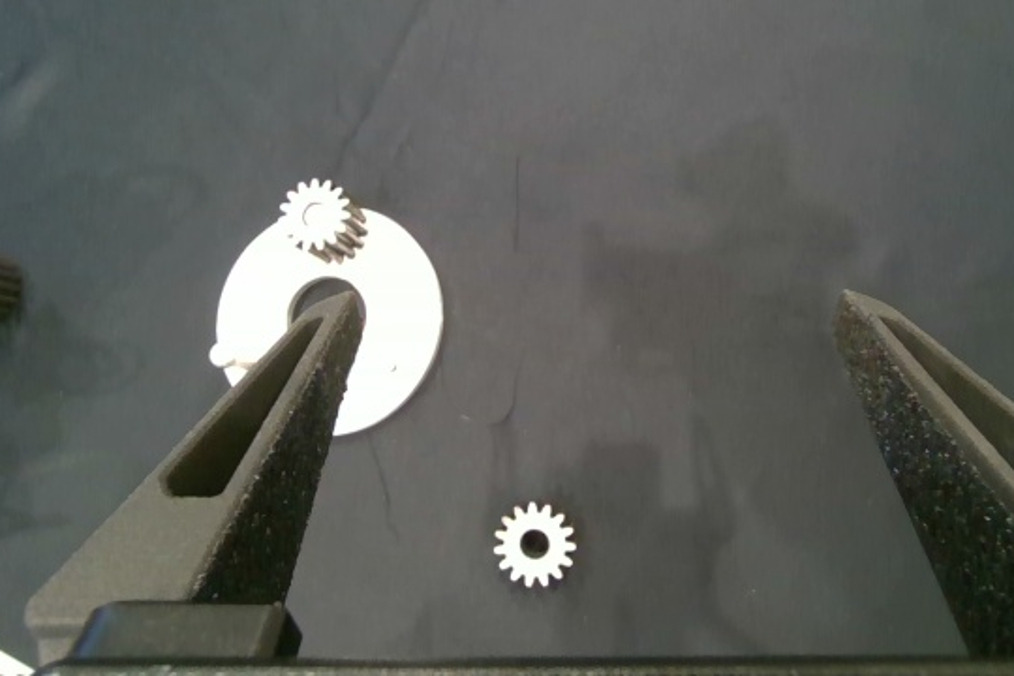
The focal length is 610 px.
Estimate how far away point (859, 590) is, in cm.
31.3
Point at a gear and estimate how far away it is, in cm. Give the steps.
Pixel: (537, 545)
Opposite edges: (525, 584), (544, 506)
Size in pixels = √((544 − 525)² + (584 − 506)²) = 80 px
Physical size ≈ 4.0 cm
Depth = focal length × physical size ÷ size in pixels = 610 × 4.0 ÷ 80 = 30.5 cm
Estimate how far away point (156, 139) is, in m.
0.401
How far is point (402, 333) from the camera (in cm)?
35.5
